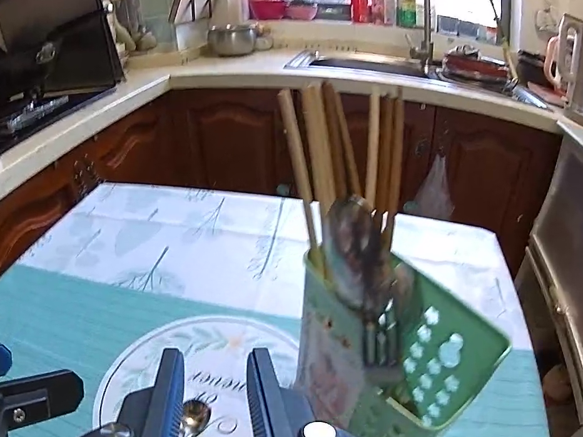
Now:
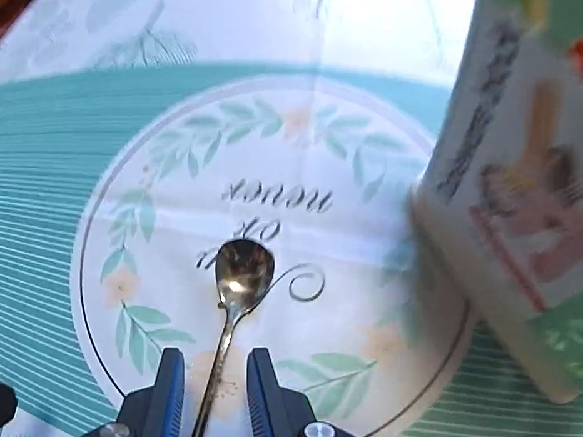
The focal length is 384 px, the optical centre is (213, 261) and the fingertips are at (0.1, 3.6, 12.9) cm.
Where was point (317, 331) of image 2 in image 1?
out of view
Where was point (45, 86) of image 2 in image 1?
[82, 285]
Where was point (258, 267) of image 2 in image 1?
[202, 414]
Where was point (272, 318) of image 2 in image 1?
out of view
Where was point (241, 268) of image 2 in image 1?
[194, 413]
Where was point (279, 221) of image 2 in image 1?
[217, 394]
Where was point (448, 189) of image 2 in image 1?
[302, 379]
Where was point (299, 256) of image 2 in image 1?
[225, 412]
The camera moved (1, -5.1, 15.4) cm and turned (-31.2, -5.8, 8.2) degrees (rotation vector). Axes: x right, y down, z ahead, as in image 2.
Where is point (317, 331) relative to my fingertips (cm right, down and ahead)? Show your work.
In image 1: out of view, so can't triangulate
Depth ~ 15.6 cm
Right of the camera ~ 4.4 cm
Down from the camera ~ 3.0 cm
From the fingertips = (right, down, depth) - fingertips = (4.4, 3.0, 15.6) - (0.1, 3.6, 12.9) = (4.3, -0.6, 2.7) cm
Between the fingers? no
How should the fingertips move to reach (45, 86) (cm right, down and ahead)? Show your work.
In image 1: (82, 285)
Lens distortion: too large to triangulate
Depth ~ 26.7 cm
Right of the camera ~ -13.6 cm
Down from the camera ~ -14.2 cm
From the fingertips = (right, down, depth) - fingertips = (-13.6, -14.2, 26.7) - (0.1, 3.6, 12.9) = (-13.7, -17.8, 13.8) cm
Between the fingers? no
